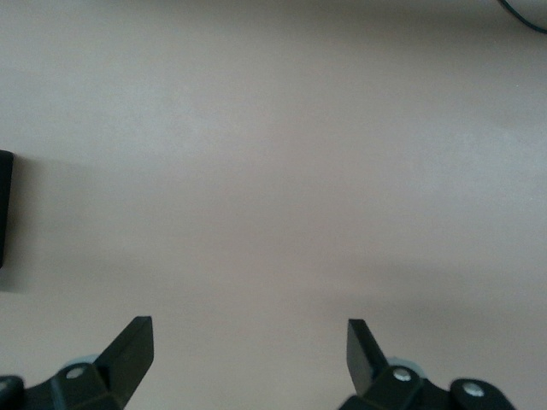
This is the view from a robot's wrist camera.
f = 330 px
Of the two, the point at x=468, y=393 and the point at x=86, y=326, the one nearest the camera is the point at x=468, y=393.
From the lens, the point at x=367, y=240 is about 577 millimetres away.
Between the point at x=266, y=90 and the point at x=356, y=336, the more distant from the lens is the point at x=266, y=90.
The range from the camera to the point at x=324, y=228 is 578 millimetres.
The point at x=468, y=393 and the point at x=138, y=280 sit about 594 millimetres from each other.
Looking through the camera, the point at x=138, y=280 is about 597 millimetres away.
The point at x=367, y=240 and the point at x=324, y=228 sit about 77 millimetres from each other.
